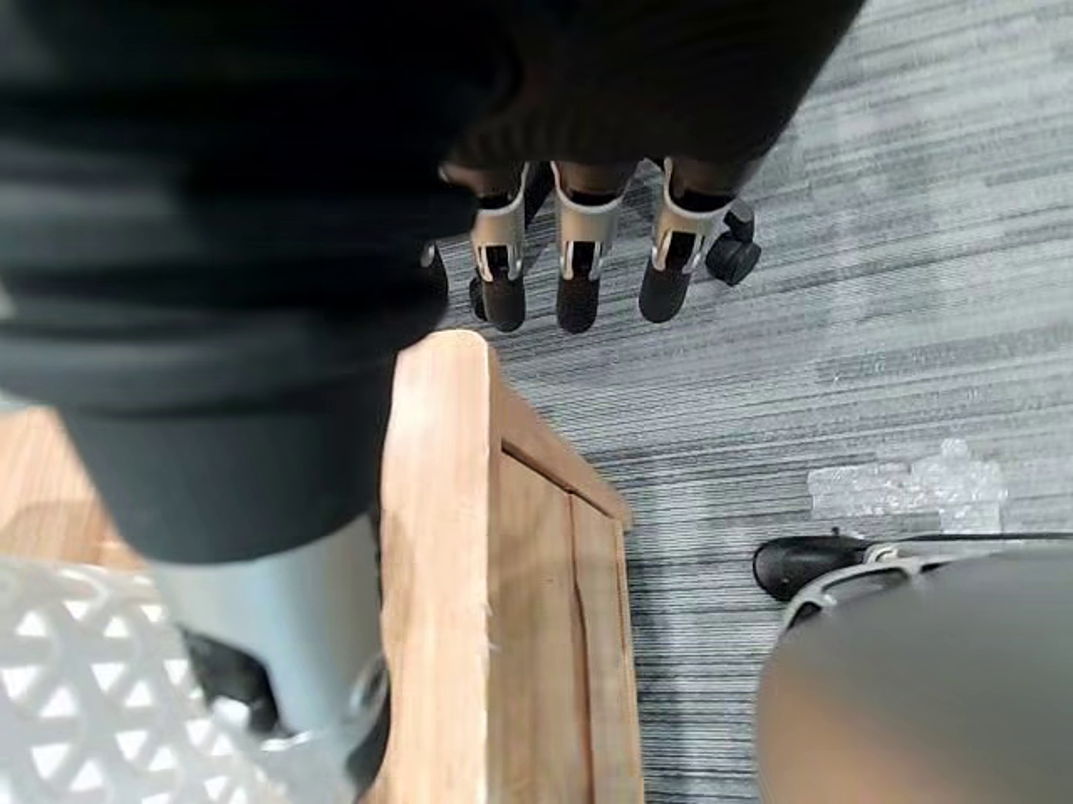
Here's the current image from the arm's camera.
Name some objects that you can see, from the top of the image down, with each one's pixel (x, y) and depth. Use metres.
wooden table: [493, 419]; 0.224 m
clear plastic tape: [968, 493]; 0.541 m

